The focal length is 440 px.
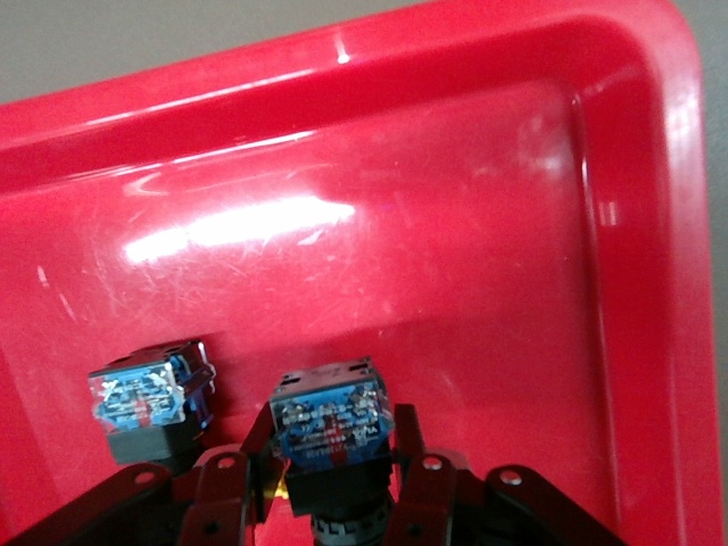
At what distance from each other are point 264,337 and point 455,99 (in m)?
0.120

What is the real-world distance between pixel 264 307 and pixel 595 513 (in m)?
0.167

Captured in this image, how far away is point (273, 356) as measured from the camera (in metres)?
0.186

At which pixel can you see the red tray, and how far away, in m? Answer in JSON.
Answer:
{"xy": [456, 205], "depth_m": 0.168}

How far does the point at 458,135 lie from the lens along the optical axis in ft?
0.534

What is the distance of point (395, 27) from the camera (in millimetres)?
129

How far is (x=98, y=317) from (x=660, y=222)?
8.61 inches

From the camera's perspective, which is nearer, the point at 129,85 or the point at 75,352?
the point at 129,85

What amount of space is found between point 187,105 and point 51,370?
140 mm

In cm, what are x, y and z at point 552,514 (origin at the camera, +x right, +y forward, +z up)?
(4.0, 9.5, -5.2)

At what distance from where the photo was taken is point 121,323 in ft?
0.620

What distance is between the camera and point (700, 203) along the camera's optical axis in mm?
135

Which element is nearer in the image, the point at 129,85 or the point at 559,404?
the point at 129,85

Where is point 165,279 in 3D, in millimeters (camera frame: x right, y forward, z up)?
(-84, 183, -1)

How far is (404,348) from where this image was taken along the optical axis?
181 mm

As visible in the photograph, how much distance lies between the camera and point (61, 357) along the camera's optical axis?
19.5 cm

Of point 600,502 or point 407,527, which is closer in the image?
point 407,527

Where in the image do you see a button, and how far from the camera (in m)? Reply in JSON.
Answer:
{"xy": [329, 422], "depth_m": 0.134}

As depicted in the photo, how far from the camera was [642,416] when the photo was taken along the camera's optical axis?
164 mm
